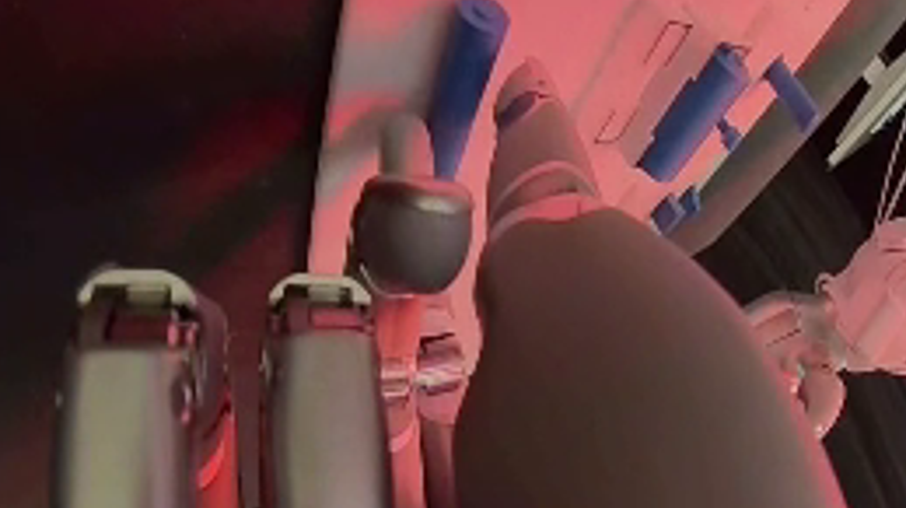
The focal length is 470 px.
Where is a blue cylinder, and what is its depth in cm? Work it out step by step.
Position in the image: (722, 75)
Endpoints: (650, 172), (737, 57)
Size in pixels = √((737 - 650)² + (172 - 57)²) = 144 px
True size ≈ 6.0 cm
Distance = focal length × true size / size in pixels = 470 × 6.0 / 144 = 19.6 cm
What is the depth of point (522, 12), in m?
0.132
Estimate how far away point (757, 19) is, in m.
0.224
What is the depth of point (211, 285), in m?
0.144
